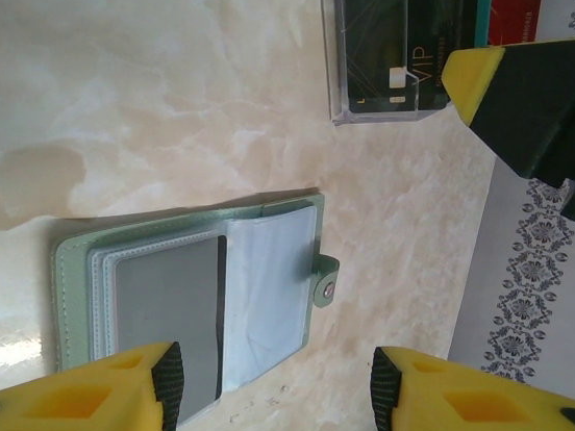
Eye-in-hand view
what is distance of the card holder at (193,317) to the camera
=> 17.5 cm
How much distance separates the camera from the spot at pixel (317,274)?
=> 25.5 cm
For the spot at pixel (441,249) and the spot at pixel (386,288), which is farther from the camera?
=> the spot at pixel (441,249)
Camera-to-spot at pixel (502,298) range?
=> 63.7 cm
